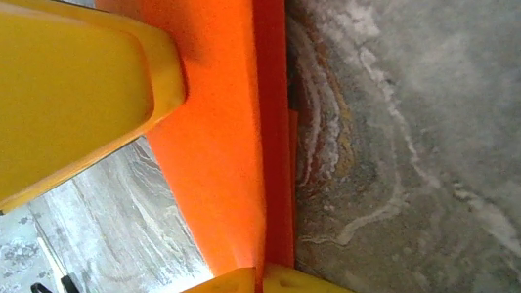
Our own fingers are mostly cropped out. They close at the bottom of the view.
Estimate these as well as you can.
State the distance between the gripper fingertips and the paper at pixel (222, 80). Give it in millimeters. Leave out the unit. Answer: 50
